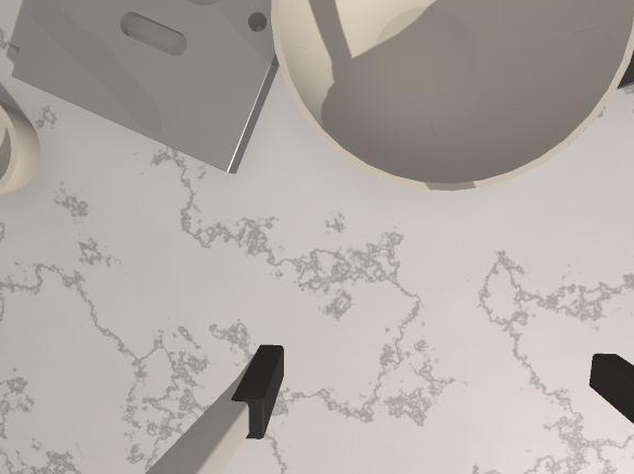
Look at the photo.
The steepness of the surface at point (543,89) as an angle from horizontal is 58°.
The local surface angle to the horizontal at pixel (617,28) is 77°.
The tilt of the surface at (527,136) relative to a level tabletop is 66°.
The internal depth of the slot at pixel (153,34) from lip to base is 0.5 centimeters.
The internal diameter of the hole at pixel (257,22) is 1.1 centimeters.
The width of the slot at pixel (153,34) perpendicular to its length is 1.3 centimeters.
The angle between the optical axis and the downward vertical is 12°.
